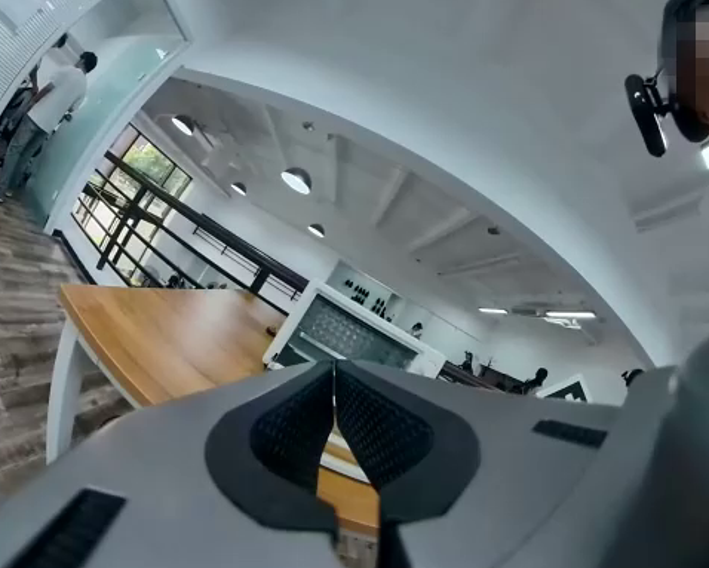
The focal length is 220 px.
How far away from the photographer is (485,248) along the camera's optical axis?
182.12 inches

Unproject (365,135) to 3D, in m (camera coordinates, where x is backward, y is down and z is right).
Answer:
(-1.454, -1.100, 0.103)

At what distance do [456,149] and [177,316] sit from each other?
75.58 inches

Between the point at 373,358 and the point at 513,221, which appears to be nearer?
the point at 373,358

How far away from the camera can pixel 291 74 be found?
1360 mm

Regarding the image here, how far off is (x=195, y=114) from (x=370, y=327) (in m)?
6.153

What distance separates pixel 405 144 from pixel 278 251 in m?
5.154

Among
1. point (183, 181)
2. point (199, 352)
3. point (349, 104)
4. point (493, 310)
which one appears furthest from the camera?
point (493, 310)

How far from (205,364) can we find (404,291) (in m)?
6.054

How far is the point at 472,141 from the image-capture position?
1.475 m

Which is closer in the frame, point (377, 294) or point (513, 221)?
point (513, 221)

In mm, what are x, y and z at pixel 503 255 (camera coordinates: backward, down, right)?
(-4504, -540, 3292)

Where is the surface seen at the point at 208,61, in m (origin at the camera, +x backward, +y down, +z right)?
(-1.287, -2.185, -1.421)

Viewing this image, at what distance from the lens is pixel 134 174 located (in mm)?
1229

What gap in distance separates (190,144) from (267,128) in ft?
6.690

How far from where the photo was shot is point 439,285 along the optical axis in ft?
20.721

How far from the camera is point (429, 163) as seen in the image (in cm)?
144.3

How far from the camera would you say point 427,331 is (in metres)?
6.257

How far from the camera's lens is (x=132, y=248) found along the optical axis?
453.7cm

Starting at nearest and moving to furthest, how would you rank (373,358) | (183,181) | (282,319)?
1. (373,358)
2. (282,319)
3. (183,181)

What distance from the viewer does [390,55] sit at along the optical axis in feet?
4.814

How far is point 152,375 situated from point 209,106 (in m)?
6.122

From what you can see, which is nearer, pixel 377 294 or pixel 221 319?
pixel 221 319
